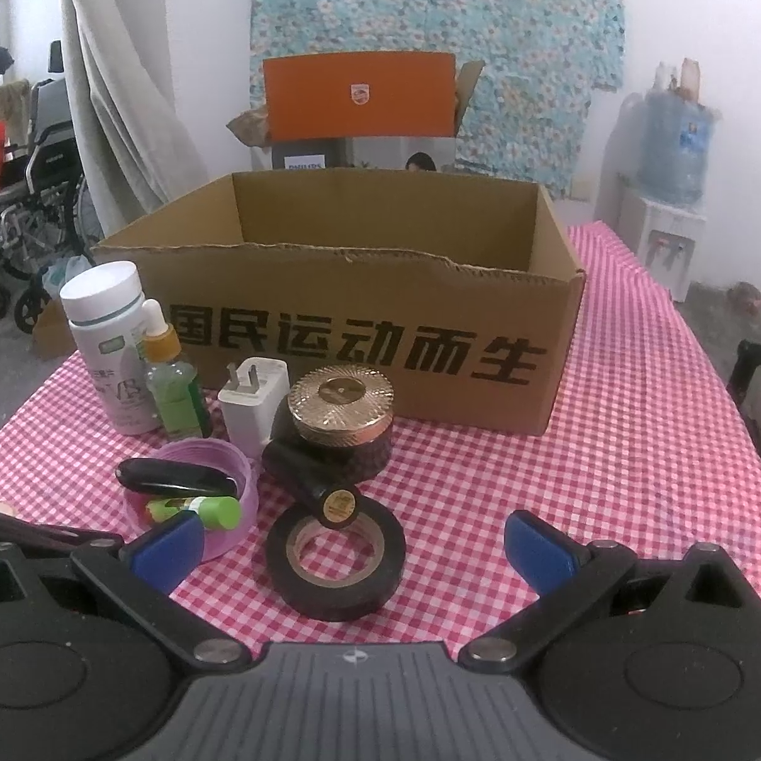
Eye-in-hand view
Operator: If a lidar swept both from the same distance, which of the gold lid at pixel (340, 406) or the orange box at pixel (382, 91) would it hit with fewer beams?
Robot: the gold lid
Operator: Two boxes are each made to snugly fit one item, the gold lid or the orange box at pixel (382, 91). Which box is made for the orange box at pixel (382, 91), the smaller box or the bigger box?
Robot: the bigger box
